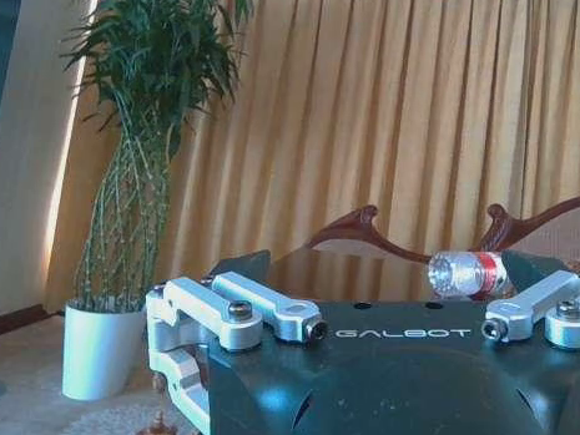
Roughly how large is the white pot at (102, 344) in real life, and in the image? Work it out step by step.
Actual size: about 33.1 cm
Endpoints: (97, 397), (105, 314)
Size in pixels = sqrt((105 - 97)^2 + (397 - 314)^2) = 83 px
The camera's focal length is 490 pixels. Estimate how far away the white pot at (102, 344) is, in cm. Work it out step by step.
Distance from the camera = focal length * actual size / size in pixels = 490 * 33.1 / 83 = 195.4 cm
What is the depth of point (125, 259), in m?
2.177
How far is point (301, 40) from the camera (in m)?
2.813
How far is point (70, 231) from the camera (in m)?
2.721
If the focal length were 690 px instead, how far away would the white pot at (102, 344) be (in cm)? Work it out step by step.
Distance from the camera = focal length * actual size / size in pixels = 690 * 33.1 / 83 = 275.2 cm
